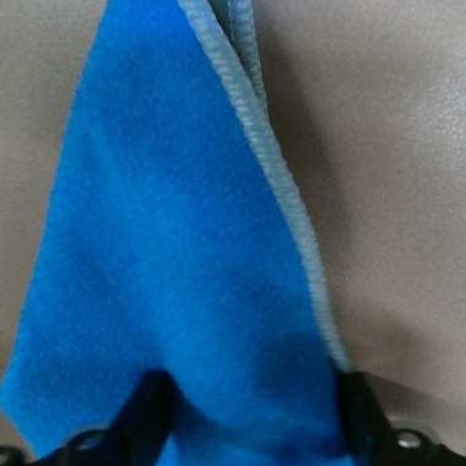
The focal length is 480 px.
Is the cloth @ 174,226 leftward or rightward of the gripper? Left.
